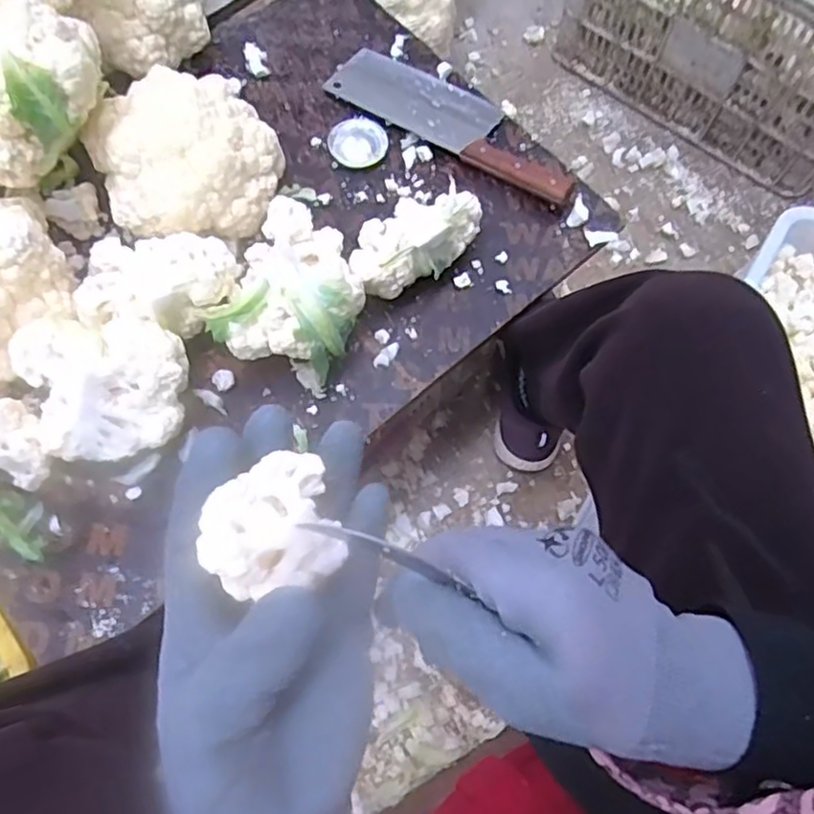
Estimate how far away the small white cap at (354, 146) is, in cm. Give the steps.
Edge pixels: (326, 143), (388, 143)
True size ~ 6.9 cm
Size in the image = 388 - 326 = 62 px
Focal length ~ 690 px
Distance from the camera = focal length * true size / size in the image = 690 * 6.9 / 62 = 76.8 cm
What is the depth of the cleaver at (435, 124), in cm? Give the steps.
Edge pixels: (343, 64), (574, 181)
True size ~ 29.2 cm
Size in the image = sqrt((574 - 343)**2 + (181 - 64)**2) = 259 px
Distance from the camera = focal length * true size / size in the image = 690 * 29.2 / 259 = 77.8 cm
